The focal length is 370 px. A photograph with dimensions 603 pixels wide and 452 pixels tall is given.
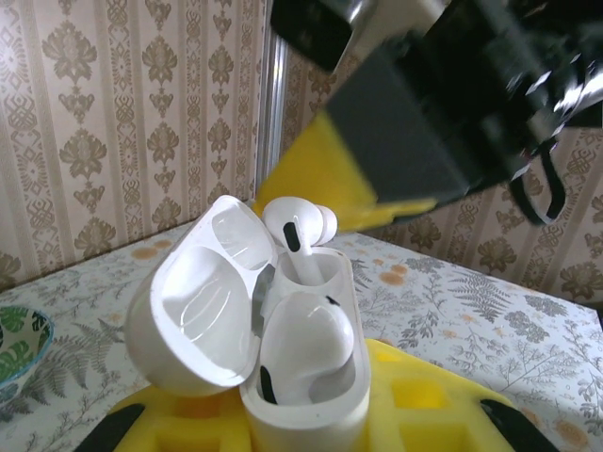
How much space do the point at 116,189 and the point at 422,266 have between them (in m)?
0.54

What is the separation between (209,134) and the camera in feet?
2.41

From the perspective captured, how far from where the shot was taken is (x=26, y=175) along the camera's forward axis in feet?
1.56

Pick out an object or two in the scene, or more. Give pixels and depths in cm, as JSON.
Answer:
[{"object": "worktop", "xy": [452, 310], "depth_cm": 54.7}, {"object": "lid", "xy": [193, 310], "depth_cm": 5.8}, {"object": "open white charging case", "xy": [311, 400], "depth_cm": 5.7}]

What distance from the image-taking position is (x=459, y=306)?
21.91 inches

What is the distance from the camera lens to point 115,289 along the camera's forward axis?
19.81 inches

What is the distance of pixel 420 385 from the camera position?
0.07m

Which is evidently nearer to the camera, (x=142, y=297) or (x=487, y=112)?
(x=142, y=297)

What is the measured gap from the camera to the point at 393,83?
123mm

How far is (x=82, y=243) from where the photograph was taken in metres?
0.57

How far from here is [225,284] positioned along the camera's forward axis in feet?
0.23

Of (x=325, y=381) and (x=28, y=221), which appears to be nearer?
(x=325, y=381)

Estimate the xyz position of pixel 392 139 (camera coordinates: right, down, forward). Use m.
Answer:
(0.029, -0.028, 0.119)

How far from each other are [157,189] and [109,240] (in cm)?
12.1

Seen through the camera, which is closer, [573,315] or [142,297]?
[142,297]

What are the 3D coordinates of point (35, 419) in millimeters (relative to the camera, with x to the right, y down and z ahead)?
(-236, 169, 319)

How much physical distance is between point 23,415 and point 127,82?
0.45m

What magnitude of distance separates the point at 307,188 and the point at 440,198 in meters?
0.04
